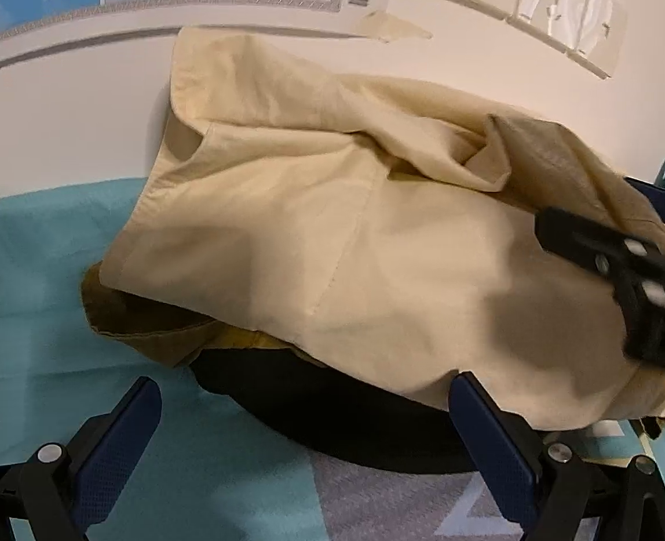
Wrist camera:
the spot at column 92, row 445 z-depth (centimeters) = 6.2
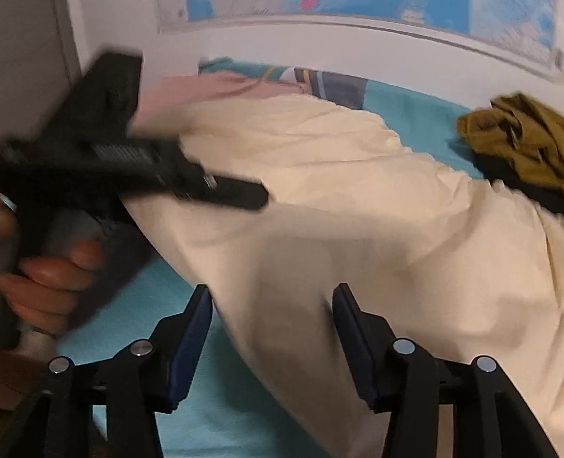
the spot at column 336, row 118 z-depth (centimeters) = 25.0
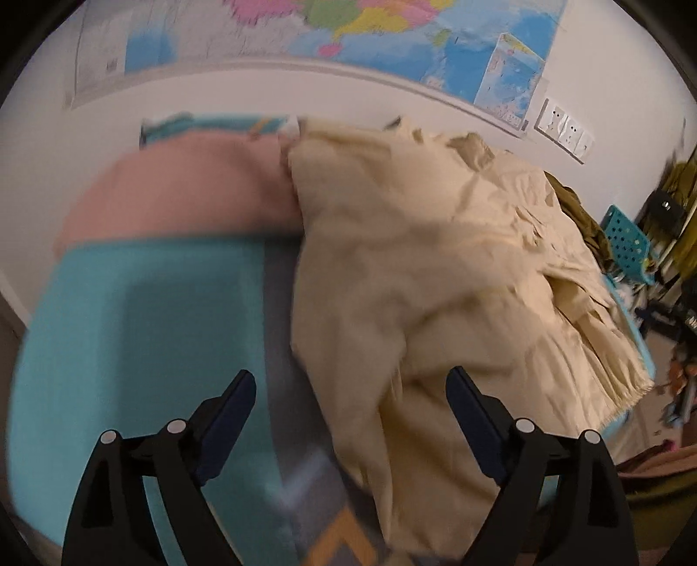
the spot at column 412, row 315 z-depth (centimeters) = 14.8
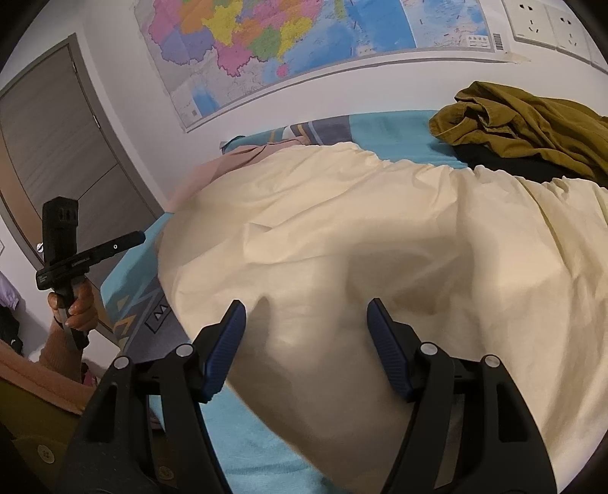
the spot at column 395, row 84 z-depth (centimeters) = 30.5
